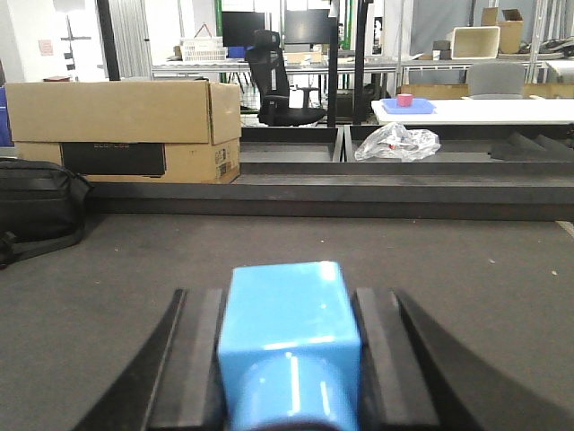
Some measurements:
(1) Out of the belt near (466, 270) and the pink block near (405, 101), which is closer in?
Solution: the belt
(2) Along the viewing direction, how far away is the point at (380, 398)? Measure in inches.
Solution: approximately 3.0 inches
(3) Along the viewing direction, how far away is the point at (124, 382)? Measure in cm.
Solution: approximately 8.0 centimeters
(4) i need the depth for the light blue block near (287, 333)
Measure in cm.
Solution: approximately 9.0 centimeters
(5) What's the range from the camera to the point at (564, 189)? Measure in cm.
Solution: approximately 86.9 centimeters
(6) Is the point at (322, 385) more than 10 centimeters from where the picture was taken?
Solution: no
